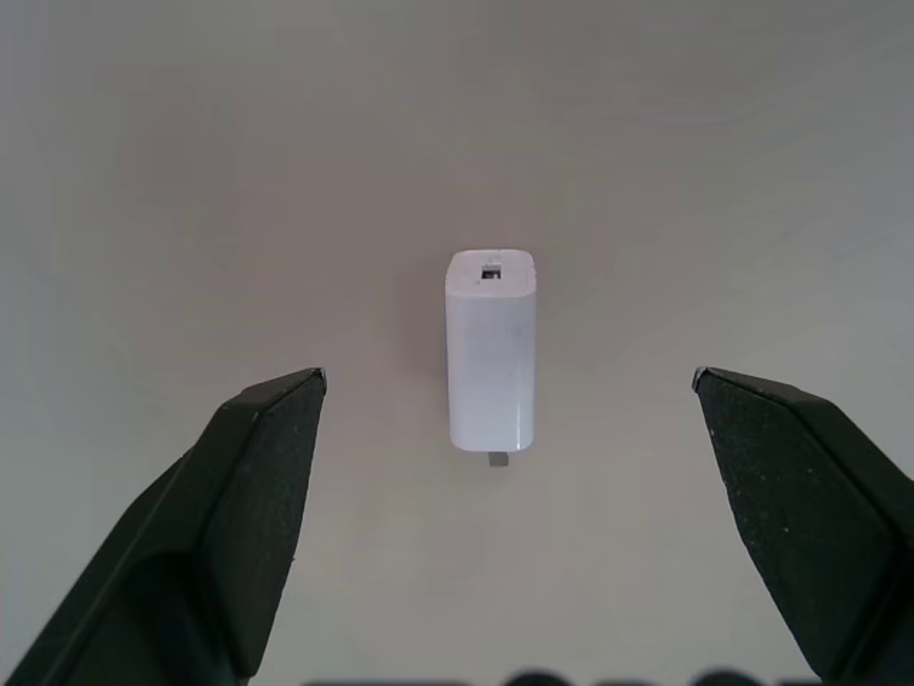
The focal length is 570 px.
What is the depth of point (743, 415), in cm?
8.7
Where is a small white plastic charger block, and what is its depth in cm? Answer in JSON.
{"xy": [493, 352], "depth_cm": 14.4}
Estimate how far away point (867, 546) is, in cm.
6.2
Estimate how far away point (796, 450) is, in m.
0.073
